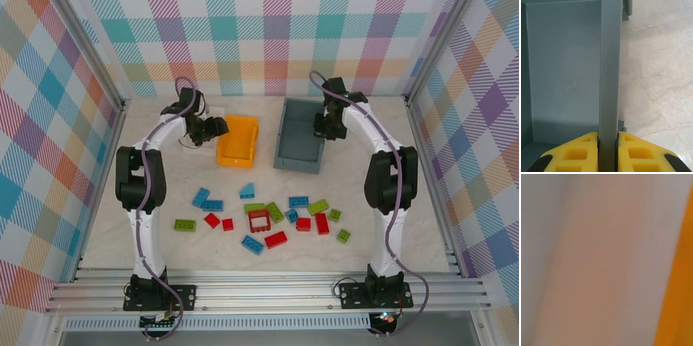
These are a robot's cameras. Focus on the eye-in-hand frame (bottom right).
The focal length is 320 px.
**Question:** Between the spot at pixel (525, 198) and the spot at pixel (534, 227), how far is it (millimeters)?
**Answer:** Estimated: 13 mm.

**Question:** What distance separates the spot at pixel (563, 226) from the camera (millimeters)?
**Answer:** Approximately 151 mm.

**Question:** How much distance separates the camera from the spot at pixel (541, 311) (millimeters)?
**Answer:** It's about 148 mm away.

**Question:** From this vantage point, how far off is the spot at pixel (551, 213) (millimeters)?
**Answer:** Close to 149 mm.

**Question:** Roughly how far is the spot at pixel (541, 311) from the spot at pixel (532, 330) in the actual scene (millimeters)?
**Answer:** Looks like 9 mm.

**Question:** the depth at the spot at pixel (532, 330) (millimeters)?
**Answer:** 147 mm from the camera.

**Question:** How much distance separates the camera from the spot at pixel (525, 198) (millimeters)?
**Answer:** It's roughly 143 mm from the lens.

